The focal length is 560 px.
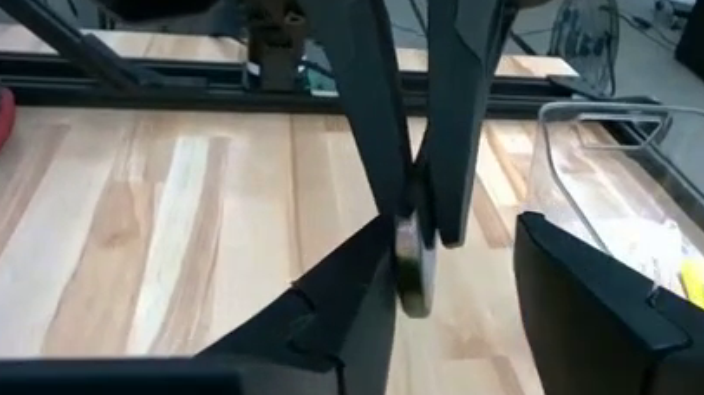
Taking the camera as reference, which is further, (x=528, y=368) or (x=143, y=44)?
(x=143, y=44)

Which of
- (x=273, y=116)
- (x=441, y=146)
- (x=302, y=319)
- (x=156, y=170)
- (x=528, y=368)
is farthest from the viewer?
(x=273, y=116)

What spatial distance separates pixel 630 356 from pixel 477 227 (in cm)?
39.0

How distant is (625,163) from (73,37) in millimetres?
527

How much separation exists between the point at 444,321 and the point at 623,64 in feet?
10.81

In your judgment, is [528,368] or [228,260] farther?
[228,260]

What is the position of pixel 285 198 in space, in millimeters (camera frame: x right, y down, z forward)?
(-51, 0, 457)

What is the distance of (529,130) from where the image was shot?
1.916 feet

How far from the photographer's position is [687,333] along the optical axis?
61 mm

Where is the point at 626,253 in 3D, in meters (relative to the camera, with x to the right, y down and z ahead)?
(0.217, 0.045, 0.431)

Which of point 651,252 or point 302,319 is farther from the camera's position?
point 651,252

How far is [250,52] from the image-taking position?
0.55 meters

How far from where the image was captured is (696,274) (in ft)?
1.35

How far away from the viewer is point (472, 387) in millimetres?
329

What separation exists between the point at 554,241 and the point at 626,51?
379.8cm

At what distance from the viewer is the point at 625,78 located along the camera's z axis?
2970 mm

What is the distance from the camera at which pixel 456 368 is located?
0.34 m

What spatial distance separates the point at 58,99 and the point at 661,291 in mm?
560

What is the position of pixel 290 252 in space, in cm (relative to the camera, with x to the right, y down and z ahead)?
(-4.2, 3.7, 40.8)

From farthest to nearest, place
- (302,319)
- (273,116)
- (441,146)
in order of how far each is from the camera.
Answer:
(273,116) → (441,146) → (302,319)

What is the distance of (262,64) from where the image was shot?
0.55 metres

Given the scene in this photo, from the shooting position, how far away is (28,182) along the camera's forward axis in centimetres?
44.3

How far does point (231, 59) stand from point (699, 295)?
0.51 metres
